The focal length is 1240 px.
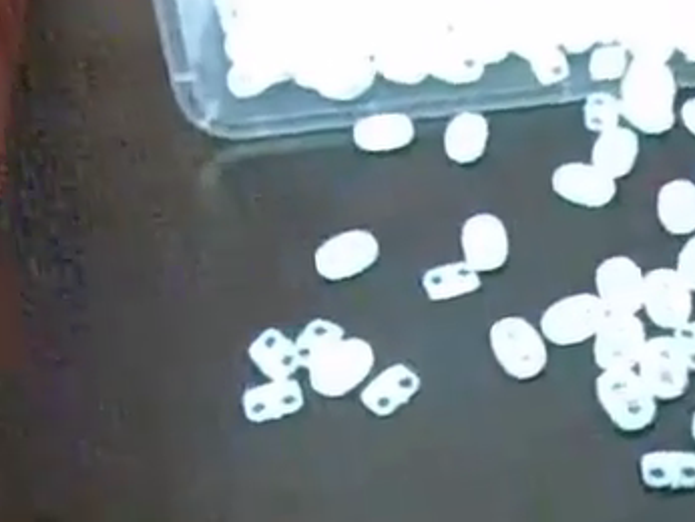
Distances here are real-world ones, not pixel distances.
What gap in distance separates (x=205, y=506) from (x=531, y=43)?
0.736ft

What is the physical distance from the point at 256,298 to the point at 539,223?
10.5 cm

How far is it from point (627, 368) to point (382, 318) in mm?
85

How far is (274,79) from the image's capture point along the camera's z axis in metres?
0.491

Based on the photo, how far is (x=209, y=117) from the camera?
48.0 cm

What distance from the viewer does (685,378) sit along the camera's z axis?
15.70 inches

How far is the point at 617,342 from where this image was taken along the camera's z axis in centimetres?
40.8

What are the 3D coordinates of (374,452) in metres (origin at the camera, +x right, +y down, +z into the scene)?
(0.009, 0.063, 0.402)

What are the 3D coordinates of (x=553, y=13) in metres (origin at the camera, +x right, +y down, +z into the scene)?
(0.083, -0.100, 0.501)

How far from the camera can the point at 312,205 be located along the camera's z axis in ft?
1.518

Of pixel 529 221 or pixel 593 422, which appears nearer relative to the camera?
pixel 593 422

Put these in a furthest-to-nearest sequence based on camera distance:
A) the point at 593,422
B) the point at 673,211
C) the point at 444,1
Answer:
the point at 444,1 > the point at 673,211 > the point at 593,422

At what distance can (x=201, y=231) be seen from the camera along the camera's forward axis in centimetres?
45.5

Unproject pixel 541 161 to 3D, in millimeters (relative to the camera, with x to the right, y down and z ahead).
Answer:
(73, -37, 464)

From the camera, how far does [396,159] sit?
18.65 inches

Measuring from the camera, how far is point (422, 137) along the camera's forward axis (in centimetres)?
47.8

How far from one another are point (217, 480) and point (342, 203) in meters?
0.119

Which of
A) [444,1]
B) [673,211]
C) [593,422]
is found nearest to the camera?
[593,422]

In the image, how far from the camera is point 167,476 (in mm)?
397

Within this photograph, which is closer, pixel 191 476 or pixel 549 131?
pixel 191 476

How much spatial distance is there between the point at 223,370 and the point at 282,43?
0.149m

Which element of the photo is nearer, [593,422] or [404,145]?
[593,422]
